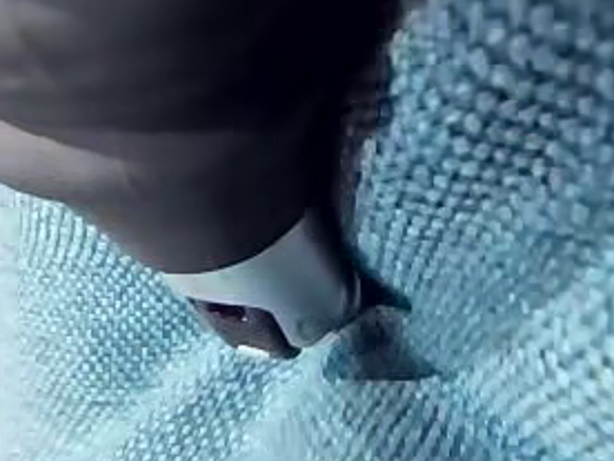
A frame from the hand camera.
(1) Who's closer to the camera, pixel x=230, y=243 or pixel x=87, y=288? Reply in plain English.
Solution: Of pixel x=87, y=288 and pixel x=230, y=243, the one nearer the lens is pixel x=230, y=243.
(2) Let me check the distance from pixel x=610, y=377 to pixel x=87, y=288. A rough figure will do. Reply in plain English.
Solution: In the real scene, pixel x=610, y=377 and pixel x=87, y=288 are separated by 0.09 meters, point to point.
(3) Compute the depth of pixel x=434, y=406 in camera coordinates. A rough figure will do. Reply in plain English.
Solution: From the viewpoint of this photo, pixel x=434, y=406 is 0.08 meters away.
(4) What's the camera depth reading for pixel x=510, y=239? A rough figure will do. Reply in plain English.
Solution: Pixel x=510, y=239 is at a depth of 0.07 meters.
(5) Depth to pixel x=330, y=321, please. A rough figure will do. Reply in plain English.
Solution: The distance from the camera to pixel x=330, y=321 is 0.09 meters.
(6) If I'm looking through this camera, how far away is pixel x=58, y=177? A rough figure will do. Reply in plain English.
Solution: In this image, the depth of pixel x=58, y=177 is roughly 0.08 meters.
(7) Tell me the distance between the camera and pixel x=610, y=377. A rough figure will do. Reply in plain English.
Solution: Measured from the camera, pixel x=610, y=377 is 0.06 meters away.
